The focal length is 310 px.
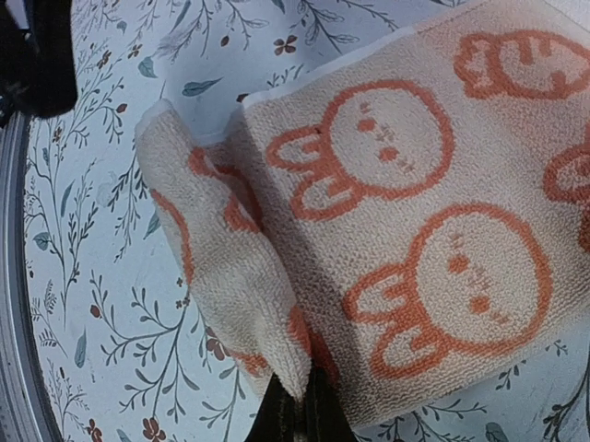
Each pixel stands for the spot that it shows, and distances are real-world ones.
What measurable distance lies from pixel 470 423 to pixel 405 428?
2.5cm

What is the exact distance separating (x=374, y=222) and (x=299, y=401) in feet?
0.197

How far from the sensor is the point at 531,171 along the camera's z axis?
0.281ft

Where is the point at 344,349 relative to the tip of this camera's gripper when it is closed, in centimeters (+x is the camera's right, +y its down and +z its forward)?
(1.4, -1.1, 0.0)

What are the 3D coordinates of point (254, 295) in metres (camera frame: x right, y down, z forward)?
(-0.012, 0.023, 0.092)

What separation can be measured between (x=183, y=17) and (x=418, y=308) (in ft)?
0.749

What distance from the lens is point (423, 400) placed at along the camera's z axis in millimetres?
84

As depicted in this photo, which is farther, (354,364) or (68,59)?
(354,364)

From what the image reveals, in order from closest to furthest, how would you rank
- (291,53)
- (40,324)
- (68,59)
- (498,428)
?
(68,59), (498,428), (291,53), (40,324)

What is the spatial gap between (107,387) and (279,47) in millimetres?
214

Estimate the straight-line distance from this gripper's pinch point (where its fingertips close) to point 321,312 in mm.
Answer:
23

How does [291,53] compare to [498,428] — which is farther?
[291,53]

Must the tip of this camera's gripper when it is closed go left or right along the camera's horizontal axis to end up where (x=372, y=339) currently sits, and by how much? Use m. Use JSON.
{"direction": "right", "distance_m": 0.023}

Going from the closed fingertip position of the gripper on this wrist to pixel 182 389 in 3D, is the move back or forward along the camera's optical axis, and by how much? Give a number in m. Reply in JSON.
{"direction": "forward", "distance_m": 0.034}

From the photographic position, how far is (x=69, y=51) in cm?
6.0

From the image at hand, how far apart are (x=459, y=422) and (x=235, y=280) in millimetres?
97

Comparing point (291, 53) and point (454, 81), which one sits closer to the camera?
point (454, 81)

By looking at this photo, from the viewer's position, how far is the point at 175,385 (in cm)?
12.9

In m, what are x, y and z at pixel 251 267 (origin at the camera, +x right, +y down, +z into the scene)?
(-0.014, 0.015, 0.096)

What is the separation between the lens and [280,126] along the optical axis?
118mm

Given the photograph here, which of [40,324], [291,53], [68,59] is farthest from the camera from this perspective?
[40,324]

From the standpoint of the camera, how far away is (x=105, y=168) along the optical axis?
17.4cm

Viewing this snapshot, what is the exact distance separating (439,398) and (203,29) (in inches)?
8.93

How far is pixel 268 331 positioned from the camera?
86mm

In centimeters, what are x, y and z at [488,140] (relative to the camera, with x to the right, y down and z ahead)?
(6.7, -2.7, 9.3)

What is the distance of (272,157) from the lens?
11.6 centimetres

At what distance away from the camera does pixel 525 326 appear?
0.077 m
